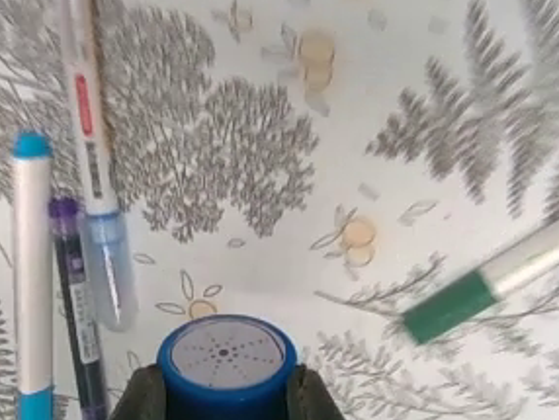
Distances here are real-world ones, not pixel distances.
The spot at pixel (524, 262) and the spot at pixel (51, 235) are 15.8 centimetres apart.
In this image, the depth of the spot at pixel (157, 211) is roughly 26.1 centimetres.
The distance between the camera and the spot at pixel (524, 262) comes out to 24.8 centimetres.
